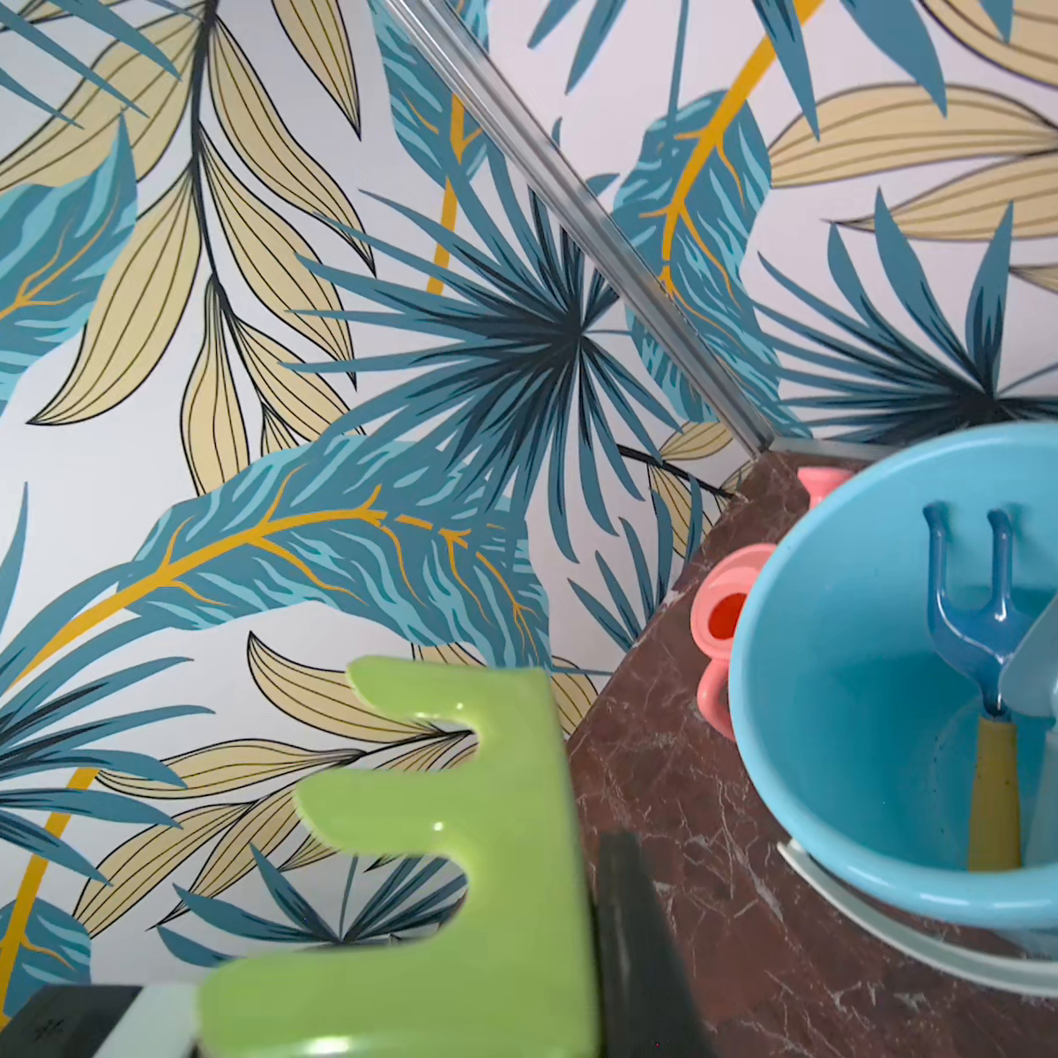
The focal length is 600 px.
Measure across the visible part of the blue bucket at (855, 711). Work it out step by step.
True size ≈ 20.5 cm
Opposite edges: (1011, 930), (1043, 424)
Size in pixels = √((1043 − 1011)² + (930 − 424)²) = 507 px
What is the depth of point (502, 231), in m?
0.62
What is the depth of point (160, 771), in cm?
56.9
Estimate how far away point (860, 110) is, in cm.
37.6
